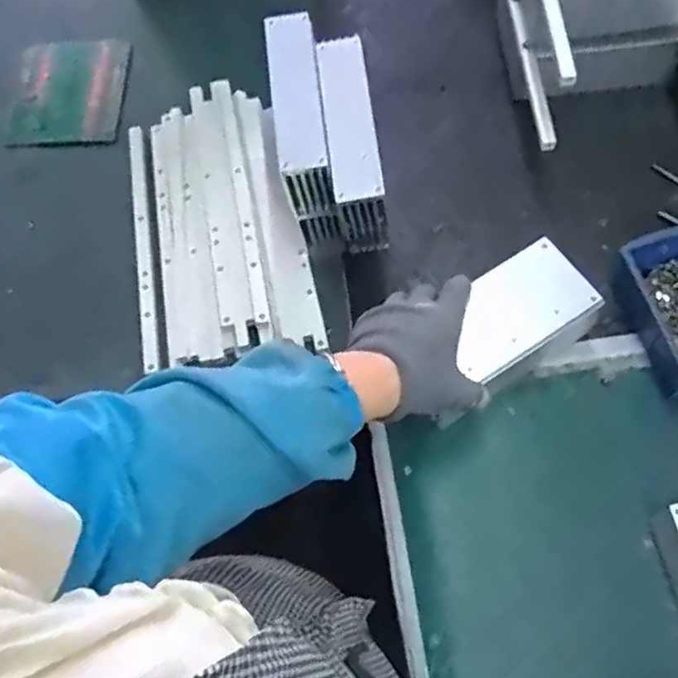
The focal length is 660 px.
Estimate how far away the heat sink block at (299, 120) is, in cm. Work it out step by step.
Edges: (286, 15), (311, 222)
Actual span ≈ 18.4 cm
Span in the image = sqrt((311 - 286)^2 + (222 - 15)^2) = 209 px
Depth = focal length * actual span / span in the image = 660 * 18.4 / 209 = 58.1 cm
